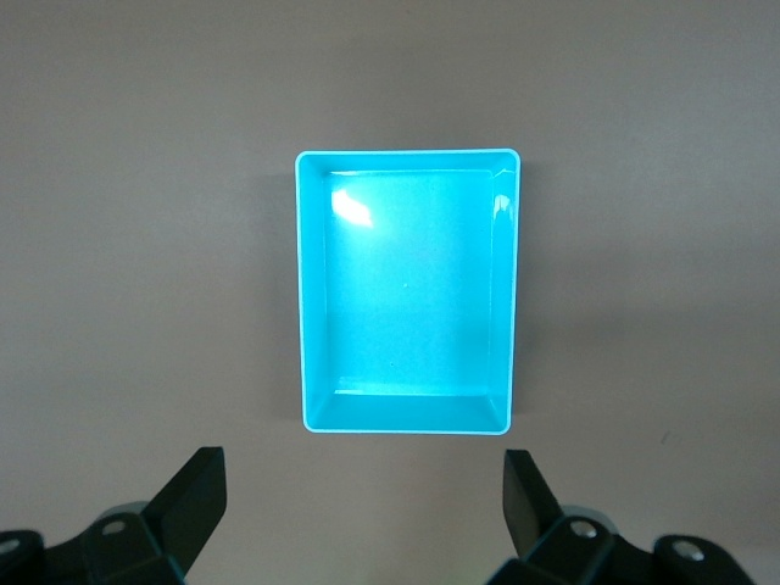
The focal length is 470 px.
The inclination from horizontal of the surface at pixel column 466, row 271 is 0 deg.
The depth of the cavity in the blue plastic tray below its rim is 98mm.
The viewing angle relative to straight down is 9 deg.
